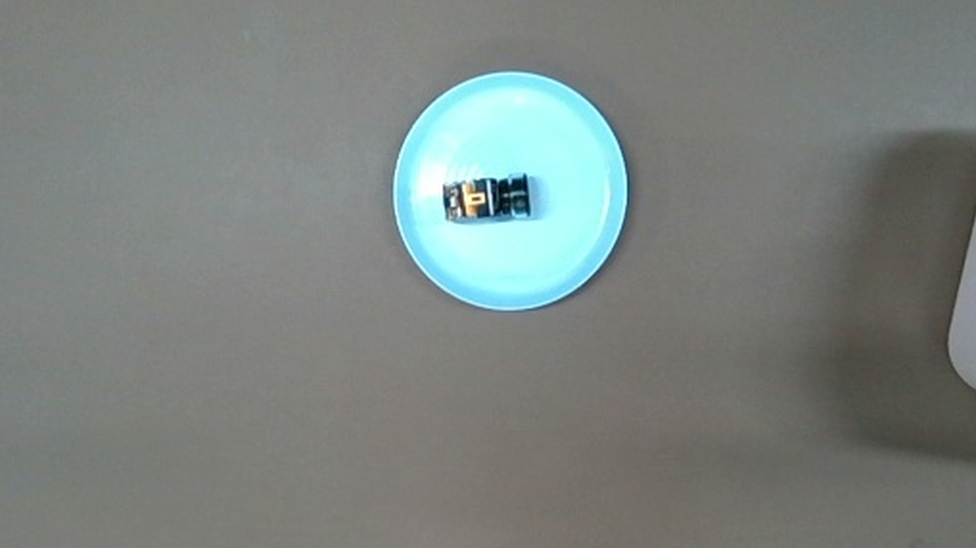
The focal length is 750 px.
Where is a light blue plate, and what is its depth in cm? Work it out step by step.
Pixel: (503, 125)
Edges: (510, 73), (510, 309)
Size in pixels = 309 - 73 = 236 px
Real size ≈ 18.3 cm
Depth = focal length * real size / size in pixels = 750 * 18.3 / 236 = 58.2 cm
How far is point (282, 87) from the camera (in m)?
0.605
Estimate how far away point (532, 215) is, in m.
0.602
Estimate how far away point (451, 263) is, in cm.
61.0
